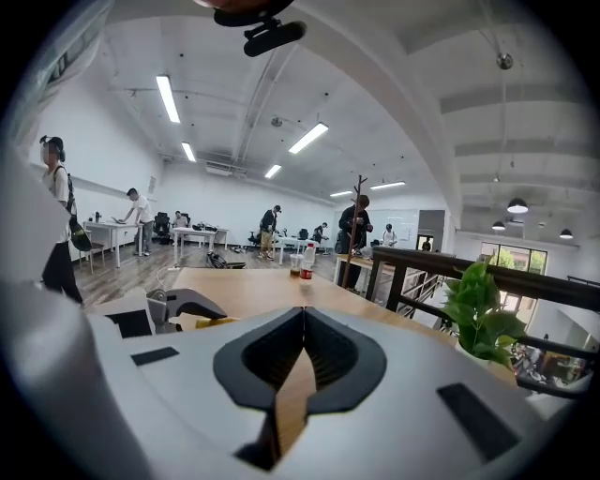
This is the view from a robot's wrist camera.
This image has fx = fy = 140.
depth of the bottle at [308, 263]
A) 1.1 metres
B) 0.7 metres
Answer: B
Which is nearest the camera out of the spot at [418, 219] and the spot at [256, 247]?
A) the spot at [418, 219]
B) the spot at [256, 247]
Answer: A
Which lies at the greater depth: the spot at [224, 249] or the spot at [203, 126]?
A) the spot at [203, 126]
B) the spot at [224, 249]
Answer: B
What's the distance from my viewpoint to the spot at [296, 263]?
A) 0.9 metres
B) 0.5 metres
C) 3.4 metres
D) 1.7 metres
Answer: A
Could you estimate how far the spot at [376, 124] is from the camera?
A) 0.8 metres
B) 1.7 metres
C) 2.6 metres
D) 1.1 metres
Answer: C
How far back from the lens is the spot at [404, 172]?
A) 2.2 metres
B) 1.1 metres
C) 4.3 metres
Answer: C
